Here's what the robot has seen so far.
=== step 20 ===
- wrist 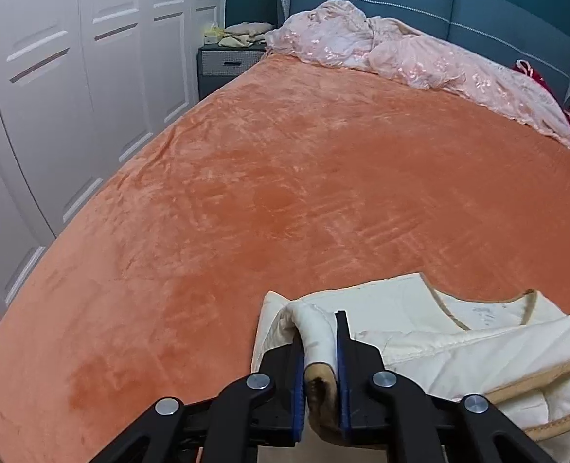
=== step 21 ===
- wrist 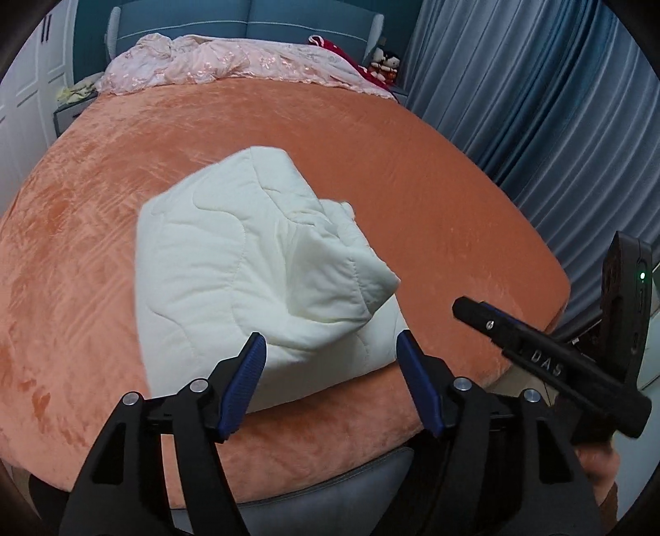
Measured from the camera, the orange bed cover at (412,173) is 626 millimetres away.
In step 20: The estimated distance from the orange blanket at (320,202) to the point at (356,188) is 77 millimetres.
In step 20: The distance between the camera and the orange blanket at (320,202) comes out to 454 millimetres.
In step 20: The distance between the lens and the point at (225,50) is 1458 millimetres.
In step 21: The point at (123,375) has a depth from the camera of 198 millimetres.
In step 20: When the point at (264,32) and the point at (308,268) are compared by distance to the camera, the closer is the point at (308,268).
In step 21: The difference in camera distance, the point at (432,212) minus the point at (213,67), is -309 millimetres.
